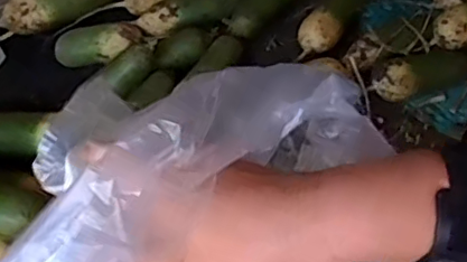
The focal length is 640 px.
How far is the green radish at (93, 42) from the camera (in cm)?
100.2
